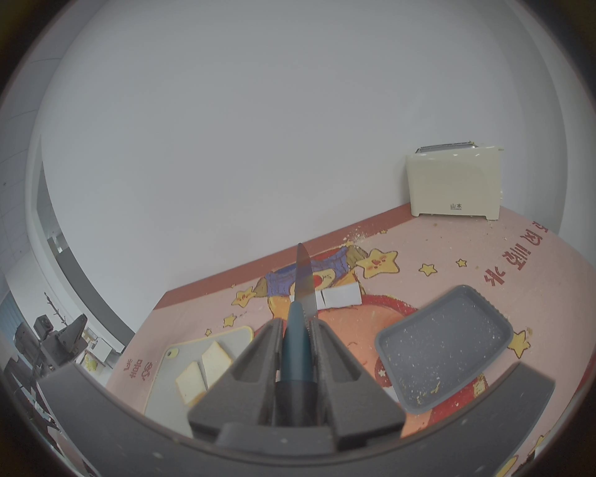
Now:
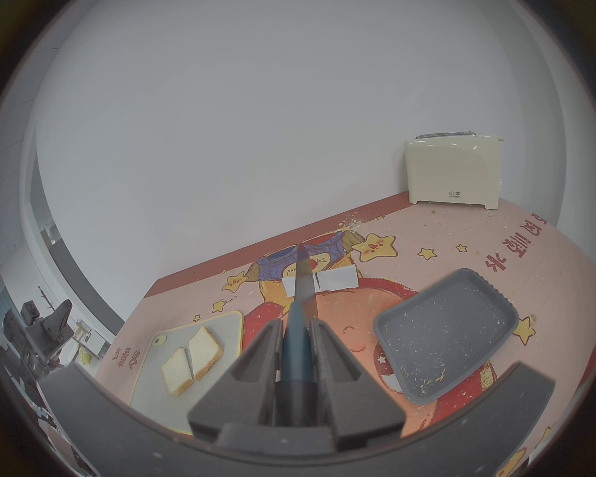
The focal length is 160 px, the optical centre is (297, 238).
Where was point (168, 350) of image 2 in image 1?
[181, 363]
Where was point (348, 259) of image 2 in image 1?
[352, 275]
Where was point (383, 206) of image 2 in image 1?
[386, 219]
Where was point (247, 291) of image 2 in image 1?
[256, 306]
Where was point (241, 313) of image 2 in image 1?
[251, 329]
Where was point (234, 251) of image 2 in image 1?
[241, 265]
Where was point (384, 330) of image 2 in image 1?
[385, 346]
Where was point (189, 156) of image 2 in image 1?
[196, 174]
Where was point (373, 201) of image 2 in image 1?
[376, 213]
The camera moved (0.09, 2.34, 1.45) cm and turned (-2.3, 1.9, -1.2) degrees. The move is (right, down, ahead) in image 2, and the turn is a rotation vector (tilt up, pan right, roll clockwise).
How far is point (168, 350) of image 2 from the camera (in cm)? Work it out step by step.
Match in image 1: (181, 363)
Lens distortion: too large to triangulate
Estimated depth ≈ 21.6 cm
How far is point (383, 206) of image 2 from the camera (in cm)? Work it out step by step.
Match in image 1: (386, 219)
Lens distortion: too large to triangulate
Estimated depth ≈ 39.9 cm
